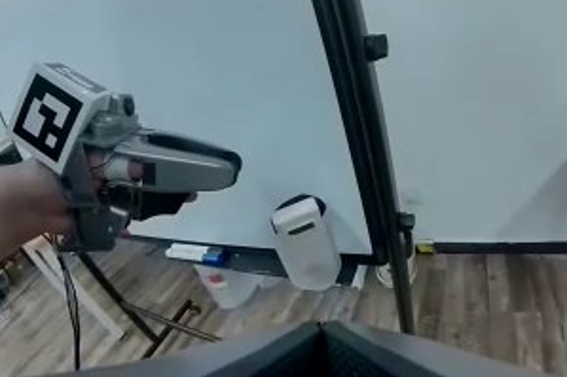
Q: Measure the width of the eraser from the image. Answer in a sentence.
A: My estimate is 67 millimeters.
